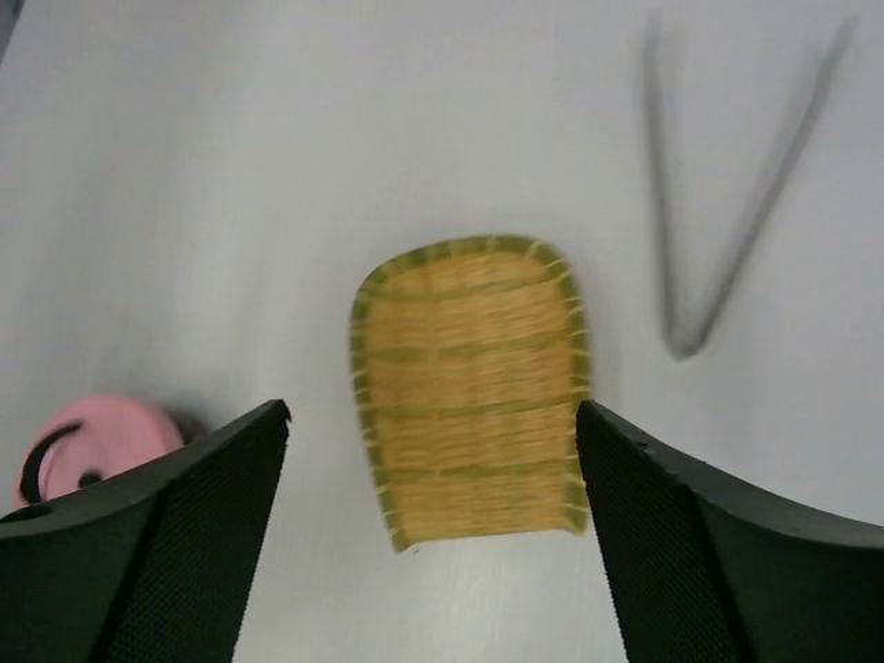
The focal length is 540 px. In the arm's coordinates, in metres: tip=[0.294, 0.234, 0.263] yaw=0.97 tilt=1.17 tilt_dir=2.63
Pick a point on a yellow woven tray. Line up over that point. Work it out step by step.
Yellow woven tray: pixel (471, 334)
Where the gripper would land: (506, 461)
Error right in the picture ≈ -0.024 m
Error up in the picture ≈ 0.093 m
Picture right, in the arm's axes = (cos(yaw), sin(yaw)) = (cos(0.97), sin(0.97)) = (0.565, 0.825)
Picture up, in the arm's axes = (-sin(yaw), cos(yaw)) = (-0.825, 0.565)
Move = error right * picture right + error up * picture up = -0.024 * (0.565, 0.825) + 0.093 * (-0.825, 0.565) = (-0.090, 0.033) m
Target = tip + move = (0.294, 0.234) + (-0.090, 0.033) = (0.204, 0.267) m
Distance to move = sqrt((-0.090)^2 + 0.033^2) = 0.096 m
Lined up before the move (within 0.02 m)? 0.096 >= 0.02, so no
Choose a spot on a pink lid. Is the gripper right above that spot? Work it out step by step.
Pink lid: pixel (125, 434)
Where the gripper would land: (506, 461)
Error right in the picture ≈ -0.259 m
Error up in the picture ≈ 0.017 m
Picture right, in the arm's axes = (cos(yaw), sin(yaw)) = (cos(0.97), sin(0.97)) = (0.565, 0.825)
Picture up, in the arm's axes = (-sin(yaw), cos(yaw)) = (-0.825, 0.565)
Move = error right * picture right + error up * picture up = -0.259 * (0.565, 0.825) + 0.017 * (-0.825, 0.565) = (-0.160, -0.204) m
Target = tip + move = (0.294, 0.234) + (-0.160, -0.204) = (0.134, 0.030) m
Distance to move = sqrt((-0.160)^2 + (-0.204)^2) = 0.259 m
Lined up (within 0.02 m)? 0.259 >= 0.02, so no
